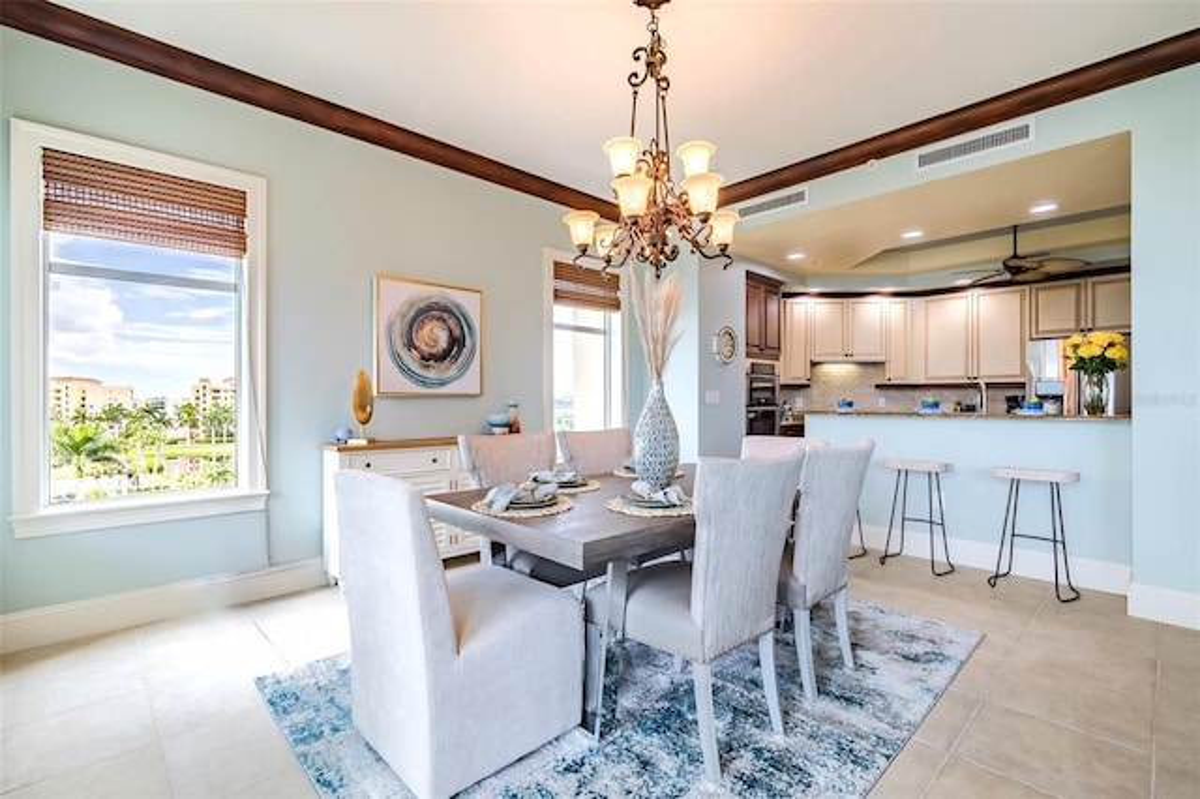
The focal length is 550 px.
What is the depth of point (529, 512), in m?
1.916
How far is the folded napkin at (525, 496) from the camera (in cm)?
199.7
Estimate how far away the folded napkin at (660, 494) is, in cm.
199.6
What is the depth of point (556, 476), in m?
2.438
